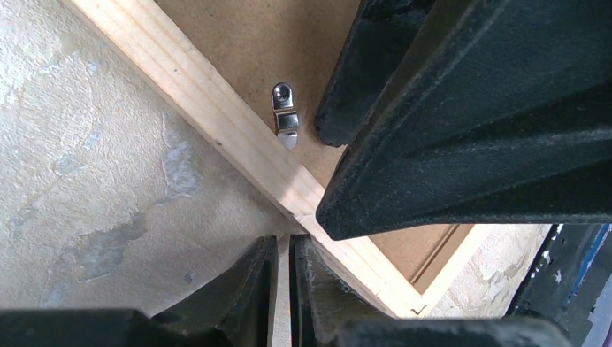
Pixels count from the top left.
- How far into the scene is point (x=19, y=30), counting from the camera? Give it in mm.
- 98 millimeters
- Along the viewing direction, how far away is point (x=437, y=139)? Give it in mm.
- 77 millimeters
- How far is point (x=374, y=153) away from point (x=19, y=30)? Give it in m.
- 0.096 meters
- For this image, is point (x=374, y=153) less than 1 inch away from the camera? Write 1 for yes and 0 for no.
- 0
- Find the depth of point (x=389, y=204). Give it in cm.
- 9.2 centimeters
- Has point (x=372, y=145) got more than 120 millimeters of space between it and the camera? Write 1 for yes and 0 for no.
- 0
